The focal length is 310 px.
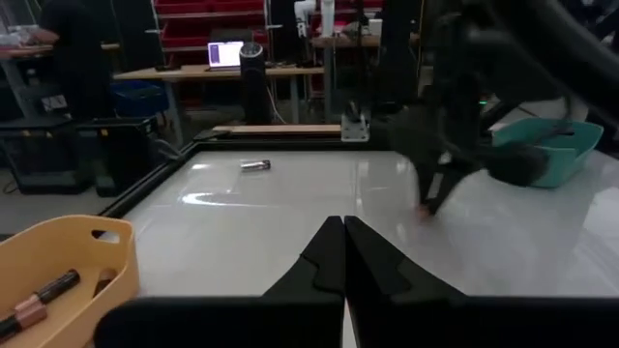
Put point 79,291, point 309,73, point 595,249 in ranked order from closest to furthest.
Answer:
point 79,291, point 595,249, point 309,73

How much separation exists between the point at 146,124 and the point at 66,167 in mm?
730

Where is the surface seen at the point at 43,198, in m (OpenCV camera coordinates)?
(-1.973, 0.158, 2.274)

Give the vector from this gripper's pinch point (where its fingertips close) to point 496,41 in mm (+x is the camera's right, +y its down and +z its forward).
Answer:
(129, -122, 124)

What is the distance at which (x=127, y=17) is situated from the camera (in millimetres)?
3480

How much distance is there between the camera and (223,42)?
2.807 m

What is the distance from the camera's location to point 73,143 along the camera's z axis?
7.315 ft

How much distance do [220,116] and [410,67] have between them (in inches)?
126.00

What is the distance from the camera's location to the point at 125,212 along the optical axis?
407 millimetres

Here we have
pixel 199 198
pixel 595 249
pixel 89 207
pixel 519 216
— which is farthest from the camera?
pixel 89 207

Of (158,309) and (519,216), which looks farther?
(519,216)

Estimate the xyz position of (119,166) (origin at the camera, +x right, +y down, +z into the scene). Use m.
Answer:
(-1.367, -0.074, 2.210)

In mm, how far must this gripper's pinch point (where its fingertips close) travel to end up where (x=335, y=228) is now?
17

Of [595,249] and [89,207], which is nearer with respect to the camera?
[595,249]

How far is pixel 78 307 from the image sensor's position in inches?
10.34

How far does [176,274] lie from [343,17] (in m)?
2.766

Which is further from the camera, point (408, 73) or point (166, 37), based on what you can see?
point (166, 37)

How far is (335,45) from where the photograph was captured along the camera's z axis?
7.997 ft

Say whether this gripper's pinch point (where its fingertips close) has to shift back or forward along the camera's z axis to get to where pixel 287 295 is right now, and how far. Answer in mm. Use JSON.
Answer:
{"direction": "back", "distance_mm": 53}

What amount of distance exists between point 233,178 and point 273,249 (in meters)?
0.197

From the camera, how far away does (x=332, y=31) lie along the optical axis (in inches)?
96.23

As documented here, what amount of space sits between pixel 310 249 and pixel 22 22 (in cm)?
453.1

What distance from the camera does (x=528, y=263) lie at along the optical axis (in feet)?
0.971

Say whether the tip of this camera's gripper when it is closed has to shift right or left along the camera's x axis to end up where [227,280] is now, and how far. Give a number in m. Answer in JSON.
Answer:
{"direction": "left", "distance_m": 0.088}

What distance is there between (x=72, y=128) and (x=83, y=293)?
2462mm

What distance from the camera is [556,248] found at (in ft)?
1.027

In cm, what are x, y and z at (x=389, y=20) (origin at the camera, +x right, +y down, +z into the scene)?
(12.4, -25.0, 49.7)
